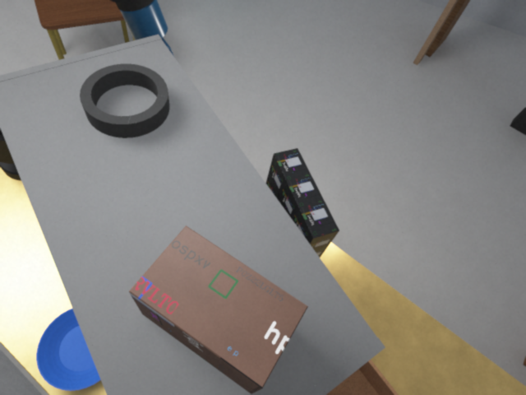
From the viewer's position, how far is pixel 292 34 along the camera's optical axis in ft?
8.677

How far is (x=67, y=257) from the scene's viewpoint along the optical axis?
1.168 feet

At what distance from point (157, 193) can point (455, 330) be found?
174.4 centimetres

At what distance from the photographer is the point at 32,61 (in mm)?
2182

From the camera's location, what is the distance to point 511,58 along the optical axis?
9.413 ft

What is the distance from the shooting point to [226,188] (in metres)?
0.419

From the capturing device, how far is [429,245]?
6.249ft

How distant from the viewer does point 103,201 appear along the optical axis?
1.283 ft

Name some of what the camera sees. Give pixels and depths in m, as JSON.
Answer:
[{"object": "box", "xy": [219, 309], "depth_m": 0.278}]

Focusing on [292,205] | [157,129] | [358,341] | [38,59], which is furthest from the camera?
[38,59]

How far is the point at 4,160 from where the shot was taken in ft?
2.888

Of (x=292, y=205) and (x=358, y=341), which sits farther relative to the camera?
(x=292, y=205)

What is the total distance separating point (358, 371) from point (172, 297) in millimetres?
683

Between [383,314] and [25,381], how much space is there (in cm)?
128.3

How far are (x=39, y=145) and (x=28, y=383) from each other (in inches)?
52.16

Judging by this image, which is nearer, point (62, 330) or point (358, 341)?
point (358, 341)

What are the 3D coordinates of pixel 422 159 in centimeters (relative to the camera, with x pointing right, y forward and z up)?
(95.6, 220.4, 22.9)

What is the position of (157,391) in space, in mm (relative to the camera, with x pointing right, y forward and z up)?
(-89, 309, -162)
